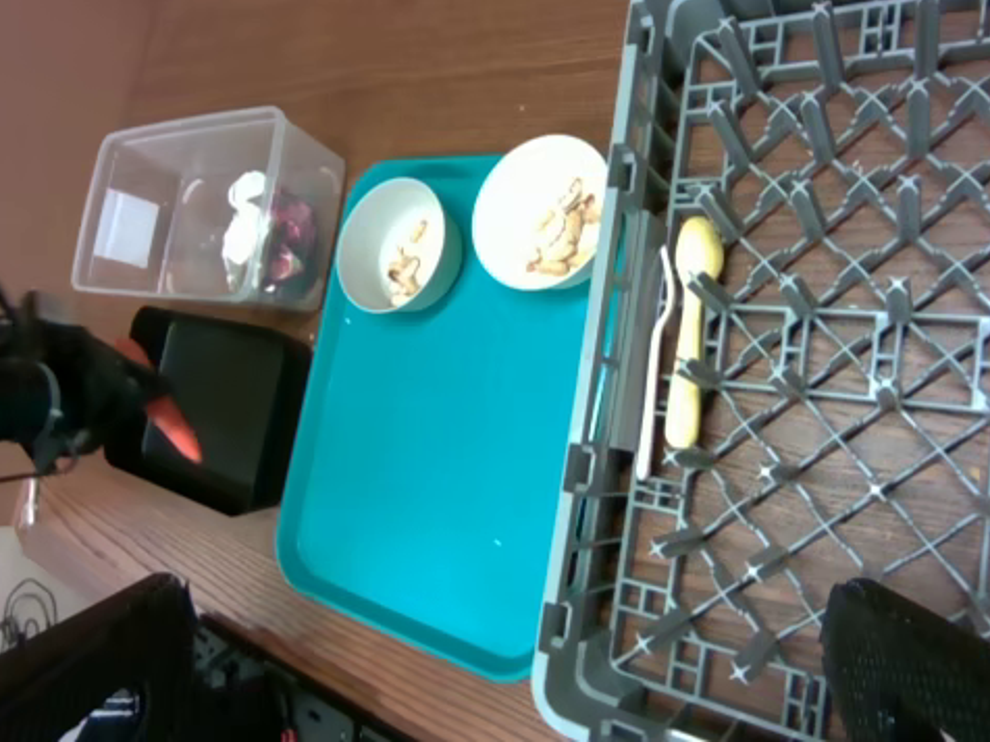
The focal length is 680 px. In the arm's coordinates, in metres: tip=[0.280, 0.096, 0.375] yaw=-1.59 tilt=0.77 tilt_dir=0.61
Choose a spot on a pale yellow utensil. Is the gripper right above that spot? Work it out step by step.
Pale yellow utensil: pixel (701, 252)
Spot straight below the gripper: (807, 513)
Offset right in the image: about -0.052 m
Offset up in the image: about 0.168 m
Image right, in the arm's axes = (cos(yaw), sin(yaw)) = (cos(-1.59), sin(-1.59)) = (-0.019, -1.000)
Image up, in the arm's axes = (-sin(yaw), cos(yaw)) = (1.000, -0.019)
Move = offset right * image right + offset up * image up = -0.052 * (-0.019, -1.000) + 0.168 * (1.000, -0.019) = (0.169, 0.049) m
New position = tip + move = (0.280, 0.096) + (0.169, 0.049) = (0.449, 0.145) m
Distance to move = sqrt(0.169^2 + 0.049^2) = 0.176 m
Lined up (within 0.02 m)? 0.176 >= 0.02, so no
